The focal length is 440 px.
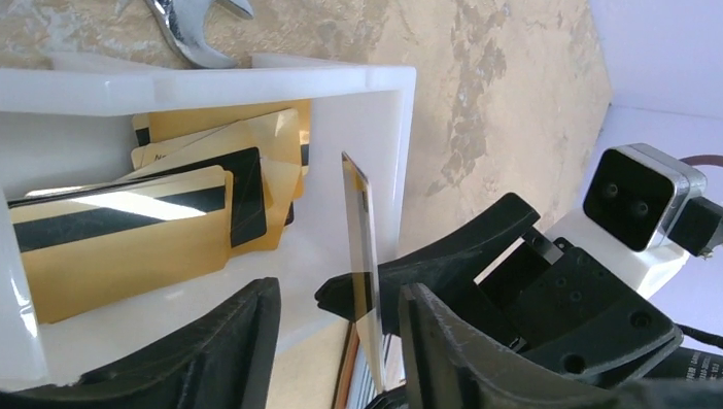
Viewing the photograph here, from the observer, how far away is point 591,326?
0.179 meters

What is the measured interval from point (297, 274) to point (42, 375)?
0.420ft

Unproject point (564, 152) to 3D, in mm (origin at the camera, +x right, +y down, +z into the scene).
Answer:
(334, -84, 725)

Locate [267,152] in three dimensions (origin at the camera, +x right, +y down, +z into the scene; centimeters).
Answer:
(-4.9, -2.7, 23.1)

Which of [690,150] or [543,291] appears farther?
[690,150]

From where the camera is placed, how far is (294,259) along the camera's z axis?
10.36 inches

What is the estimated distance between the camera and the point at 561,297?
8.34 inches

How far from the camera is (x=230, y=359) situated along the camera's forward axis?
0.087 m

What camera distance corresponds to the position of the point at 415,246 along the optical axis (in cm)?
42.5

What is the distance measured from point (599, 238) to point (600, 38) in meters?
0.598

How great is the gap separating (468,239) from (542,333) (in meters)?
0.057

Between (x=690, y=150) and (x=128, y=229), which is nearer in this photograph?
(x=128, y=229)

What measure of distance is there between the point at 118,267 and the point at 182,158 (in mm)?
56

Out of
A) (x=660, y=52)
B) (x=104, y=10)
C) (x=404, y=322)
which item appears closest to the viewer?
(x=404, y=322)

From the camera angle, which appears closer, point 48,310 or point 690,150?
point 48,310

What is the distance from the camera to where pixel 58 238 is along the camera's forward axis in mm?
173

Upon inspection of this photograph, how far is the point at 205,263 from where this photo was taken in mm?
225

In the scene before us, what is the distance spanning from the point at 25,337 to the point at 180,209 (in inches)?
3.14

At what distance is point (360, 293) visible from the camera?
0.601 ft

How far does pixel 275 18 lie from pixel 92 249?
14.6 centimetres

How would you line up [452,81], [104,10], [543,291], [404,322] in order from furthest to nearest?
1. [452,81]
2. [543,291]
3. [104,10]
4. [404,322]

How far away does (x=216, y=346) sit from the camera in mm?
87

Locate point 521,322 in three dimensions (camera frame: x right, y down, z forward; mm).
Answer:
(79, 59, 217)
